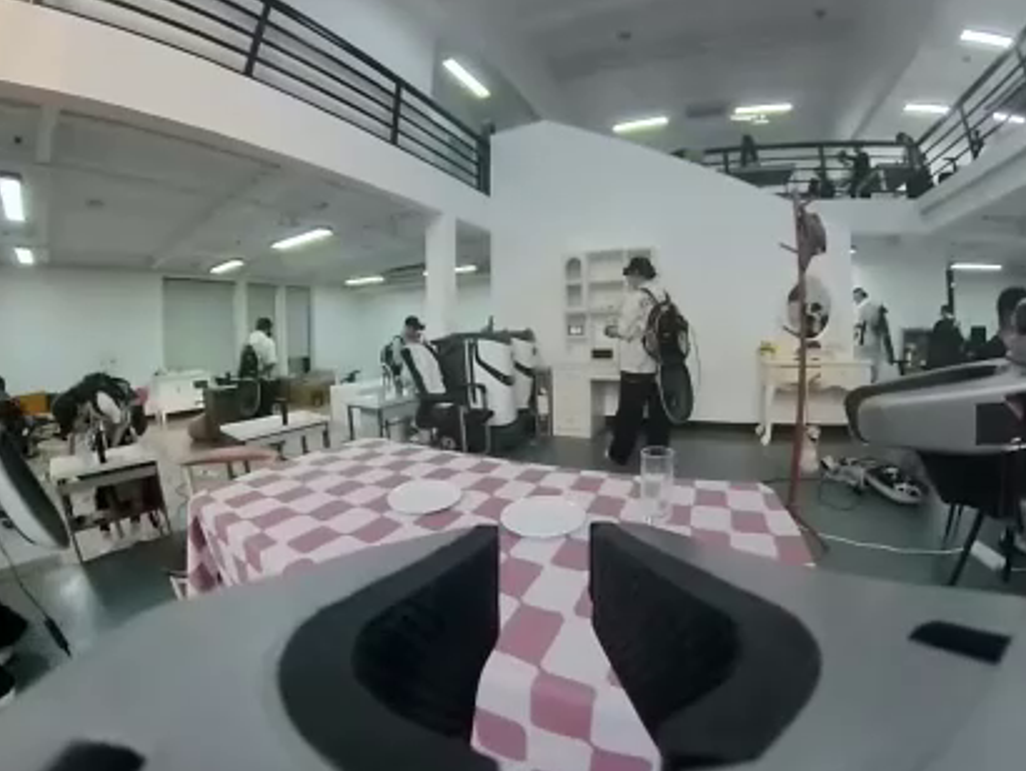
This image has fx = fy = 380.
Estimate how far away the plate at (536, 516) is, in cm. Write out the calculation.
True size: about 15.1 cm
Edge pixels: (501, 516), (584, 516)
Size in pixels = 584 - 501 = 83 px
Distance = focal length * true size / size in pixels = 380 * 15.1 / 83 = 69.1 cm
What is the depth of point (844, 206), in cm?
417.6
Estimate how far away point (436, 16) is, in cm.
355.9
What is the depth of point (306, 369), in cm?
575.8
